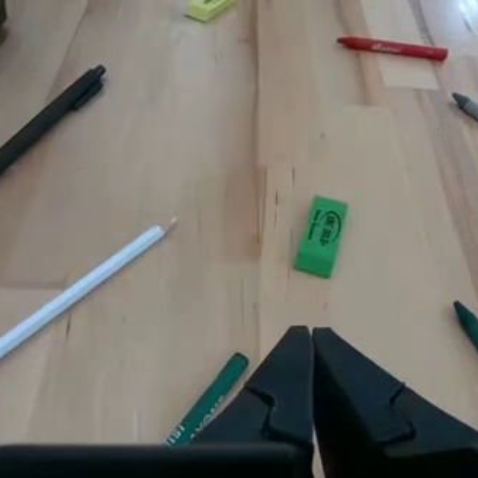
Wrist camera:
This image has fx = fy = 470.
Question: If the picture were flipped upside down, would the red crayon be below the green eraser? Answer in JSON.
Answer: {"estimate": "yes"}

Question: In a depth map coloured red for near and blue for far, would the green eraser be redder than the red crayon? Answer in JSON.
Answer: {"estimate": "yes"}

